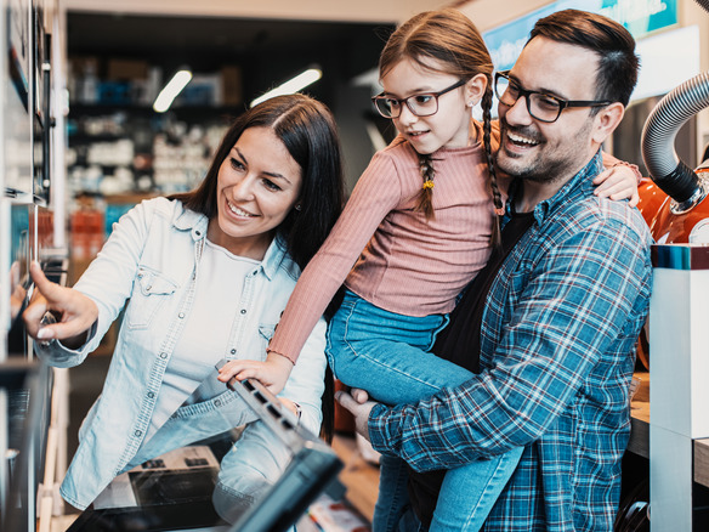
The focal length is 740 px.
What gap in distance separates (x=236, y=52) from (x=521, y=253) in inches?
284

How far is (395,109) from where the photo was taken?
161 centimetres

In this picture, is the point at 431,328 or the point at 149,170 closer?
the point at 431,328

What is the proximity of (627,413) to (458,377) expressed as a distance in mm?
334

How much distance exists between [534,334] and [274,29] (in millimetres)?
6317

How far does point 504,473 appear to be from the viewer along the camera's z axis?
1.45 metres

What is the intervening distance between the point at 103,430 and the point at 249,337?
37 cm

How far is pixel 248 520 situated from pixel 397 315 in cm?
93

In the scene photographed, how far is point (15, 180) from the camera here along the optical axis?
1.12m

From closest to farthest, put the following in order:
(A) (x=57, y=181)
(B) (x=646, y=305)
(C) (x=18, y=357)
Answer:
(C) (x=18, y=357) < (B) (x=646, y=305) < (A) (x=57, y=181)

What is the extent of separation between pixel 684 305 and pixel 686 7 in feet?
7.63

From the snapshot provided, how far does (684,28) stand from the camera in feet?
10.3

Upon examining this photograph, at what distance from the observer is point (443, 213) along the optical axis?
5.31 ft

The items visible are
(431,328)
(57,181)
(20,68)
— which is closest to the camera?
(20,68)

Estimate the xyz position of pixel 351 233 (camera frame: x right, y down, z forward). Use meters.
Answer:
(-0.01, -0.07, 1.54)

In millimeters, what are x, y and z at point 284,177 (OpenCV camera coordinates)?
(-149, -187, 1565)

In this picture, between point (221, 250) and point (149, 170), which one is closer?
point (221, 250)

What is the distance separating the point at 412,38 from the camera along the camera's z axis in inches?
61.1

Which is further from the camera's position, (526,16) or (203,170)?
(203,170)

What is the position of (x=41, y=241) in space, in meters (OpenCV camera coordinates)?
(-0.89, -0.07, 2.06)

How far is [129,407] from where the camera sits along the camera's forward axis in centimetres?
159

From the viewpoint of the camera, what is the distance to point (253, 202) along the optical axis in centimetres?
155

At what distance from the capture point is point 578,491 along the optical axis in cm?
144
